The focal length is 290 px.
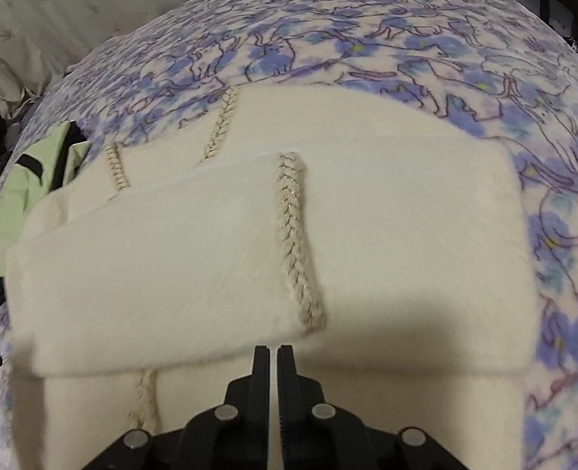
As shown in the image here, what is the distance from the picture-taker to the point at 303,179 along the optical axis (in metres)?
0.226

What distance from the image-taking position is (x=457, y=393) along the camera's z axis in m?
0.133

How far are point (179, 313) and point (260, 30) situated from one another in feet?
1.415

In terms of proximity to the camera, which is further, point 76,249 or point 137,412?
point 76,249

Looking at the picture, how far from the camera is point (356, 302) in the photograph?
6.84 inches

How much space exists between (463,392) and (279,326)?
12.4cm

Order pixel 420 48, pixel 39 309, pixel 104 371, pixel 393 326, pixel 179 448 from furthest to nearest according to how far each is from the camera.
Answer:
pixel 420 48 → pixel 39 309 → pixel 104 371 → pixel 393 326 → pixel 179 448

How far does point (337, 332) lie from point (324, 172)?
0.395ft

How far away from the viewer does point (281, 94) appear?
0.889ft

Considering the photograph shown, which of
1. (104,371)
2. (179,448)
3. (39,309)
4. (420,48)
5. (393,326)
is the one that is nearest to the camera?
(179,448)

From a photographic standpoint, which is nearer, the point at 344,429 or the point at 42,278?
the point at 344,429

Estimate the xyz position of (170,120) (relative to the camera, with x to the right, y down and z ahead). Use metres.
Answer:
(-0.148, -0.152, 0.335)

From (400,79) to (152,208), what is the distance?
0.934ft

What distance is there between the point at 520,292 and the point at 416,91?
21.5cm

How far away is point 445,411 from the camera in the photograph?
130mm

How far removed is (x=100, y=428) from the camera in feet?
0.552

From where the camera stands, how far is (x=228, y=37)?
1.311ft

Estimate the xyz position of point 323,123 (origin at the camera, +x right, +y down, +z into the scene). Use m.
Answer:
(0.031, -0.100, 0.248)

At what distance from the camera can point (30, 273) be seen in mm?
275

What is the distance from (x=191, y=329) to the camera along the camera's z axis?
0.192 meters

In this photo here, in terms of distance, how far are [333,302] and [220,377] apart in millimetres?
89

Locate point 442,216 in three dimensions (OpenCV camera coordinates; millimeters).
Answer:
(106, -16, 184)

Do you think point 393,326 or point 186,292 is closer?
point 393,326
